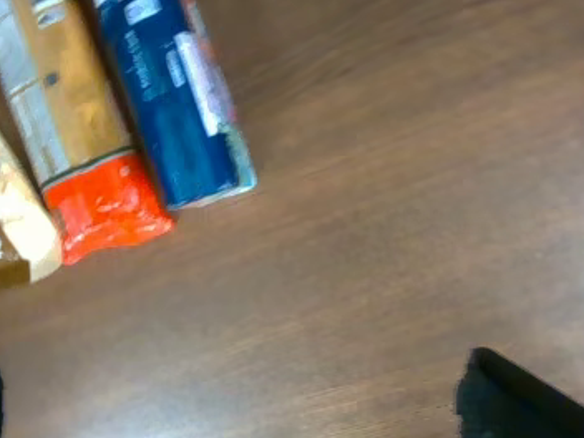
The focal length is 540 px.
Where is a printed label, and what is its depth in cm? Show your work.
Pixel: (186, 40)
Endpoints: (183, 33), (216, 131)
Span in pixels = √((216 - 183)² + (131 - 33)²) = 103 px
Real span ≈ 7.0 cm
Distance from the camera = focal length · real span / span in pixels = 540 · 7.0 / 103 = 36.7 cm
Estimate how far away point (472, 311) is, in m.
0.40
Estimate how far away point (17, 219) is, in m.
0.44
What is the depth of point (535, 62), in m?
0.38
